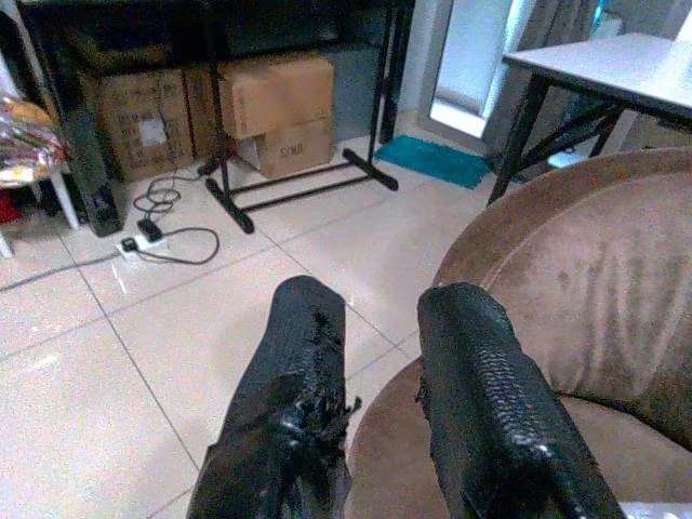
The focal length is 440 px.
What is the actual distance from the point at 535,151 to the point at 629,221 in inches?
20.11

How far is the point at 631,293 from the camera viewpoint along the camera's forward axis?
0.523 meters

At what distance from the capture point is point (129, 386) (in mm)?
1004

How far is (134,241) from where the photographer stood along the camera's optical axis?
131.3cm

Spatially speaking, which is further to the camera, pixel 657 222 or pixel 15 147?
pixel 15 147

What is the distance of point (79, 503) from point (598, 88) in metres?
1.181

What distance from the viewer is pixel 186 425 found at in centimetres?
94.3

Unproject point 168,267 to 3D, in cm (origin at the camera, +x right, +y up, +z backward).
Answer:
(-53.5, -4.0, -130.8)

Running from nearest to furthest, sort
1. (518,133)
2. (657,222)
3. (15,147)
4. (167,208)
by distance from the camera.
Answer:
(657,222), (518,133), (15,147), (167,208)

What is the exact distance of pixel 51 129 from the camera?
48.26 inches

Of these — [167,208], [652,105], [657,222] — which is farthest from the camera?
[167,208]

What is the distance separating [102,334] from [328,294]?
3.951ft

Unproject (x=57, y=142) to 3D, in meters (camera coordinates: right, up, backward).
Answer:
(-0.816, 0.316, -1.232)

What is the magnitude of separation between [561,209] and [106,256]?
1.271 metres

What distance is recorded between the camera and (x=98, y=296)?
120.2 cm

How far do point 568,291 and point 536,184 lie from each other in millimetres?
143

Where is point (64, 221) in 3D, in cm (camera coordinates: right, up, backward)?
(-93.3, 10.9, -144.1)

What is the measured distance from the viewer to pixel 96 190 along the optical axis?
4.377ft

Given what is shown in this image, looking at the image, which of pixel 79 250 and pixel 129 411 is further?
pixel 79 250

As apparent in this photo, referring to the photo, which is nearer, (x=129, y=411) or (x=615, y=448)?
(x=615, y=448)

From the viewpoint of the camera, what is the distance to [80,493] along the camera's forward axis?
0.833 m

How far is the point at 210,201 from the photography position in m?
1.582

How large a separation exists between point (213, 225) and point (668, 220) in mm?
1272
